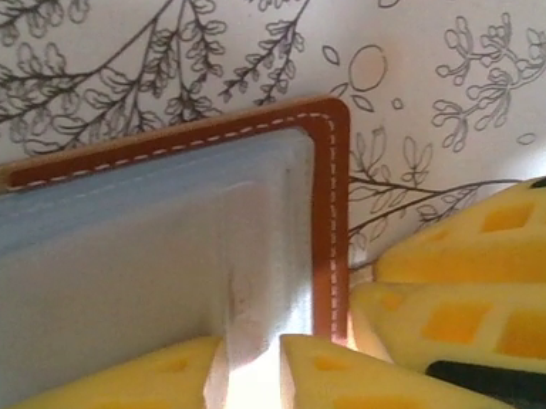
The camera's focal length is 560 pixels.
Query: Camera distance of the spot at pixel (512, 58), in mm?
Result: Roughly 125 mm from the viewpoint.
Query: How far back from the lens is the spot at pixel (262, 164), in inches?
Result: That's 3.4 in.
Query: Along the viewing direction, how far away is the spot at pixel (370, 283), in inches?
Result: Somewhere near 4.5 in.
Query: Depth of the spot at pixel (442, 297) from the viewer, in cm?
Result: Maybe 9.8 cm.
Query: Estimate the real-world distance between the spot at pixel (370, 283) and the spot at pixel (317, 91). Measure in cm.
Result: I get 4.2 cm.
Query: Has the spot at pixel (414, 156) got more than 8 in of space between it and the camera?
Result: no
